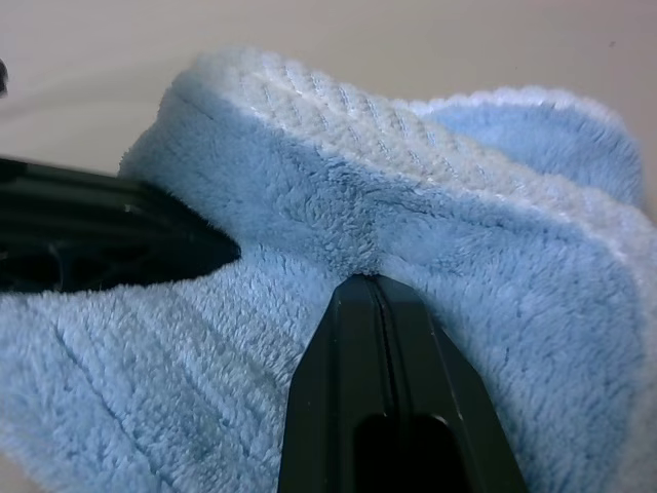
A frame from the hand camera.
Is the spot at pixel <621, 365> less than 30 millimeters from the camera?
No.

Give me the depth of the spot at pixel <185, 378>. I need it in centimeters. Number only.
7.4

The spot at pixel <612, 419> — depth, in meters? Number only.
0.062

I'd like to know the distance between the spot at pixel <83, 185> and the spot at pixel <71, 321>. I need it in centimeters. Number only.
3.5

